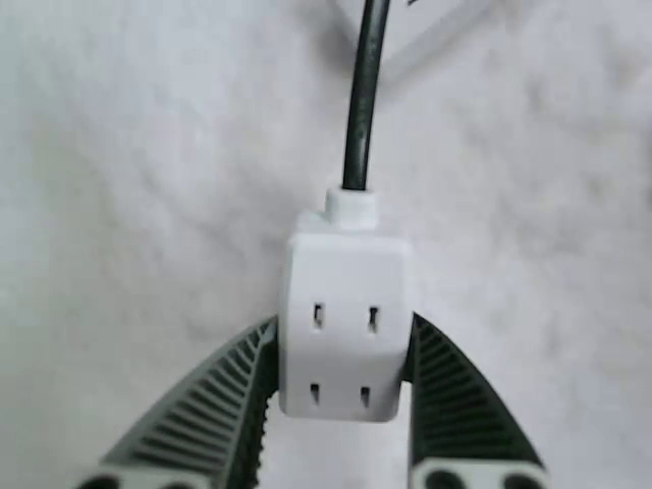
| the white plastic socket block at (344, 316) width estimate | 3cm |
